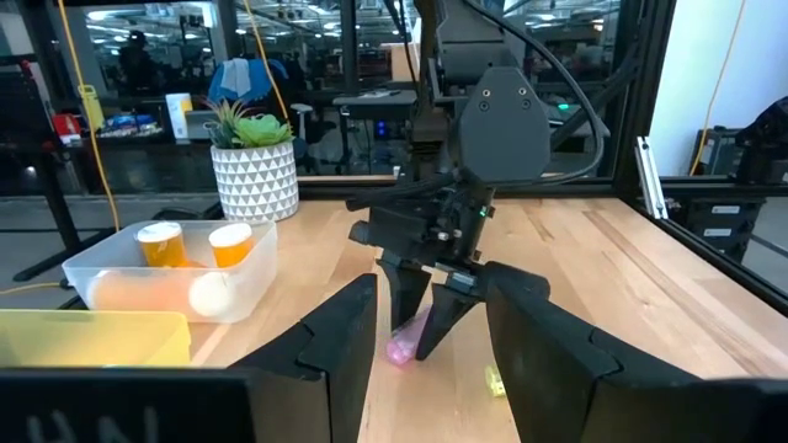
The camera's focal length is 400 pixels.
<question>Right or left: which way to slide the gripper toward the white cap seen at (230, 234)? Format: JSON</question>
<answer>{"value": "left"}</answer>
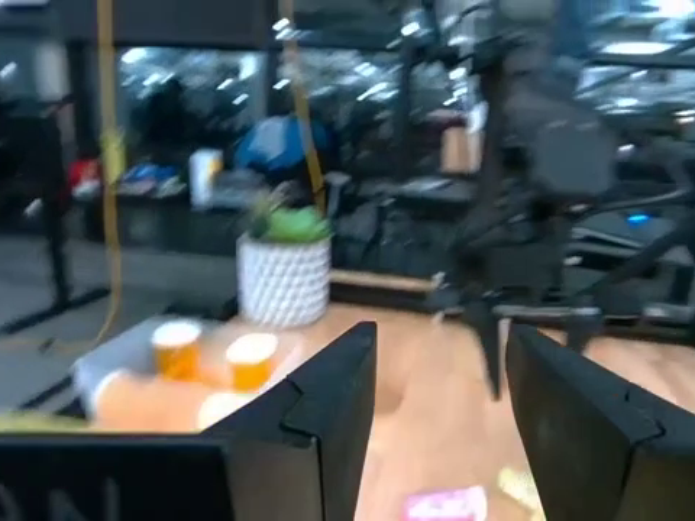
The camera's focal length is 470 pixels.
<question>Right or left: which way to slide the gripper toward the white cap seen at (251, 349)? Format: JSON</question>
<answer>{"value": "left"}</answer>
